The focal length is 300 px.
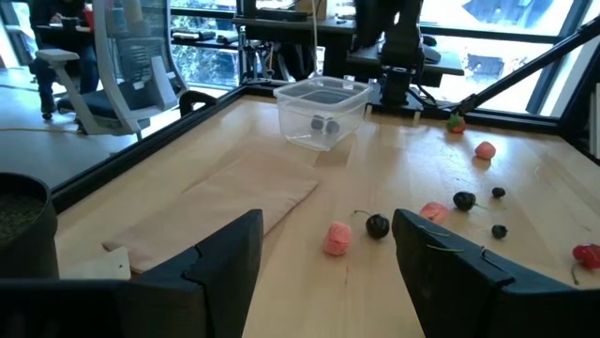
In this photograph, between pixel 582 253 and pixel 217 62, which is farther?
pixel 217 62

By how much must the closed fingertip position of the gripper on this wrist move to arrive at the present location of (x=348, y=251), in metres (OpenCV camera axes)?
(0.036, 0.061, 0.196)

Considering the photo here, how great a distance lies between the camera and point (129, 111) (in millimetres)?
1455

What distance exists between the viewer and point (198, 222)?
0.309 meters

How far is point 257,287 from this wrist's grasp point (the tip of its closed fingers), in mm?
176

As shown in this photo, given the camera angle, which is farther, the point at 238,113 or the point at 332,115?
the point at 238,113

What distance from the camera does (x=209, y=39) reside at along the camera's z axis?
1965 millimetres

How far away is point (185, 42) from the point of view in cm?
192.8

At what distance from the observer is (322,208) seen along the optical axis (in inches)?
14.41

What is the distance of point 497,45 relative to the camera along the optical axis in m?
2.966

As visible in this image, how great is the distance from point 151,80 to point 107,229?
4.865 feet

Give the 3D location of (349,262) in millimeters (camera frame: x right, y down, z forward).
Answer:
(44, 87, 291)

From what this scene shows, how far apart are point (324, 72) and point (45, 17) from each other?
2415 mm

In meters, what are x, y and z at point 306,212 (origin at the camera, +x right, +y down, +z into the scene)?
(0.004, 0.048, 0.356)

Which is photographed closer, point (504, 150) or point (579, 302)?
point (579, 302)

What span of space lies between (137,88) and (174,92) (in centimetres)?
21.6

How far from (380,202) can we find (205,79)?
3.334m

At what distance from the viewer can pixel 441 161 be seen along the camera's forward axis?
0.498m

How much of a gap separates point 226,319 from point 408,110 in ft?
2.230

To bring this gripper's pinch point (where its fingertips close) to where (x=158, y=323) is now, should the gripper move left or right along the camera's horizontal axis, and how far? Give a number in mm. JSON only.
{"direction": "left", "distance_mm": 31}

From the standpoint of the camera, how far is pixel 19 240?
167 millimetres

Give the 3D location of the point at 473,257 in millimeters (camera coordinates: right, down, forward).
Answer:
(39, 20, 69)

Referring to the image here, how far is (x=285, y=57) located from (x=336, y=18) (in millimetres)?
1661

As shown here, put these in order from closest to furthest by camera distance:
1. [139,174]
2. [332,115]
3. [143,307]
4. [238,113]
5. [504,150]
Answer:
[143,307]
[139,174]
[332,115]
[504,150]
[238,113]

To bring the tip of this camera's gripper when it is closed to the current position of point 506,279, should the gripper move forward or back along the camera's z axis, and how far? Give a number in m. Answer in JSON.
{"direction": "back", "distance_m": 0.050}

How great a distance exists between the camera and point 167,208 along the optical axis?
322 mm

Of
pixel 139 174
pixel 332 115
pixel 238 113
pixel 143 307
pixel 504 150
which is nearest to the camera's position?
pixel 143 307
